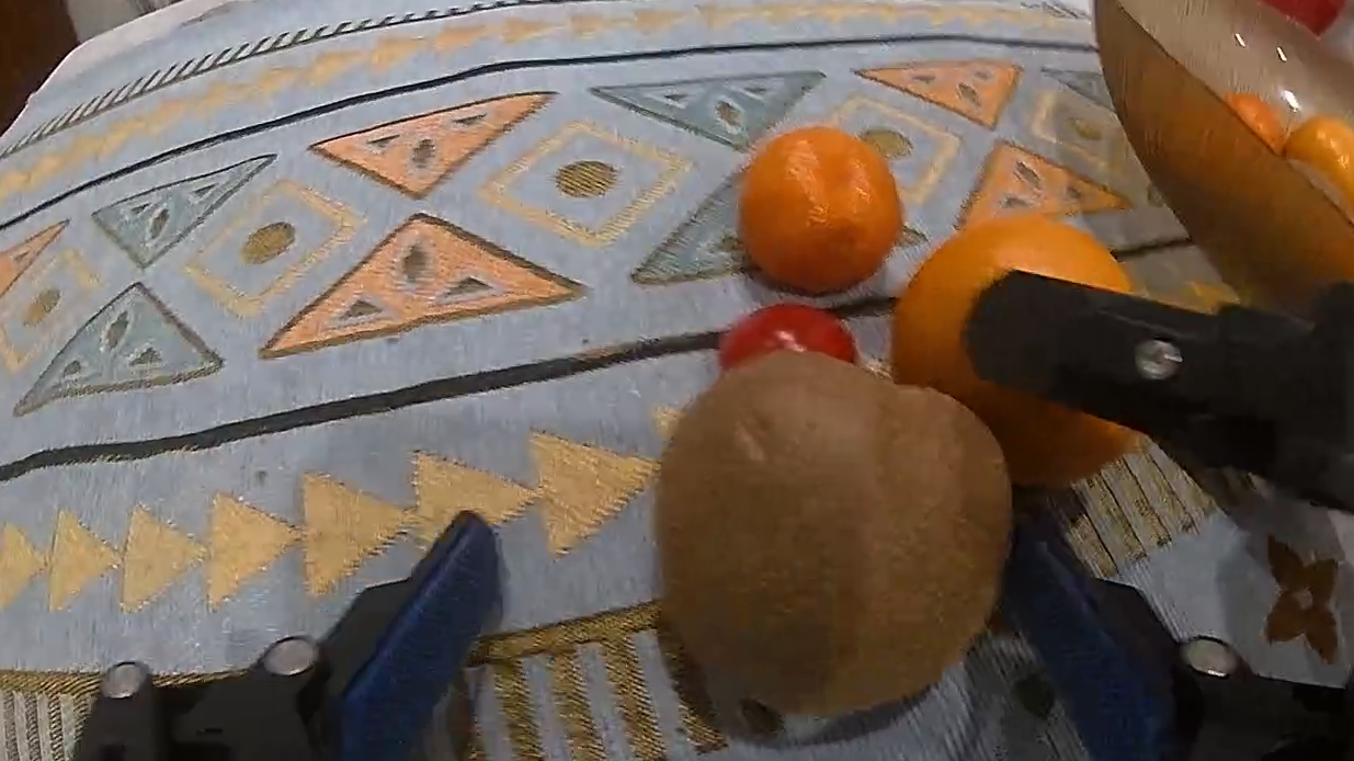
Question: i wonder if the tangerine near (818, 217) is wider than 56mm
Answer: No

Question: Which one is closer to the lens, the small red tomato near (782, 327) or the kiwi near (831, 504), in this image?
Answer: The kiwi

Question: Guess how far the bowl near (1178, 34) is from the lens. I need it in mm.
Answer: ~274mm

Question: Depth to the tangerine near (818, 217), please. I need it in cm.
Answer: ~15.8cm

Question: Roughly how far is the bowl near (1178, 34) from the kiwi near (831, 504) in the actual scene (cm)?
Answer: ~33.4cm

